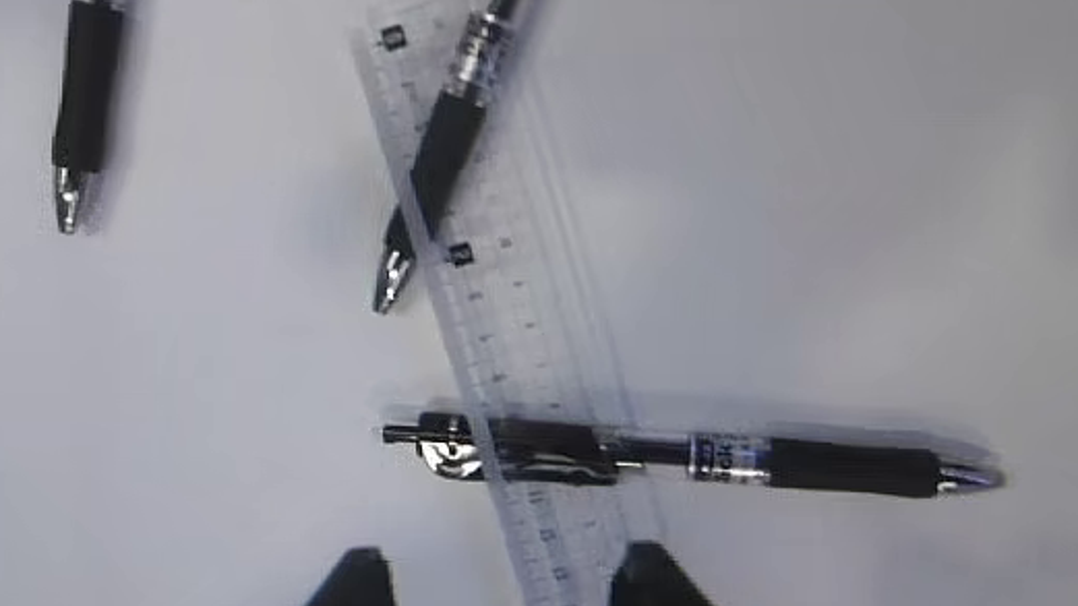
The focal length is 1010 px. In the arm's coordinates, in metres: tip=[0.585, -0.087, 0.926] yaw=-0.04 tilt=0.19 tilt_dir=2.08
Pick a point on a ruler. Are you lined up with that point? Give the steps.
Ruler: pixel (507, 286)
Spot straight below the gripper: (538, 325)
Offset right in the image ~ -0.007 m
Offset up in the image ~ 0.010 m
Image right, in the arm's axes = (cos(yaw), sin(yaw)) = (cos(-0.04), sin(-0.04)) = (0.999, -0.040)
Image up, in the arm's axes = (-sin(yaw), cos(yaw)) = (0.040, 0.999)
Move = offset right * image right + offset up * image up = -0.007 * (0.999, -0.040) + 0.010 * (0.040, 0.999) = (-0.007, 0.010) m
Goal = tip + move = (0.585, -0.087) + (-0.007, 0.010) = (0.578, -0.077) m
Length of the move = sqrt((-0.007)**2 + 0.010**2) = 0.012 m
Lined up (within 0.02 m)? 0.012 < 0.02, so yes
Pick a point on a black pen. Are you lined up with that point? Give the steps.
Black pen: pixel (534, 451)
Spot straight below the gripper: (538, 325)
Offset right in the image ~ 0.000 m
Offset up in the image ~ -0.029 m
Image right, in the arm's axes = (cos(yaw), sin(yaw)) = (cos(-0.04), sin(-0.04)) = (0.999, -0.040)
Image up, in the arm's axes = (-sin(yaw), cos(yaw)) = (0.040, 0.999)
Move = offset right * image right + offset up * image up = 0.000 * (0.999, -0.040) + (-0.029) * (0.040, 0.999) = (-0.001, -0.029) m
Goal = tip + move = (0.585, -0.087) + (-0.001, -0.029) = (0.584, -0.116) m
Length of the move = sqrt((-0.001)**2 + (-0.029)**2) = 0.029 m
Lined up (within 0.02 m)? 0.029 >= 0.02, so no
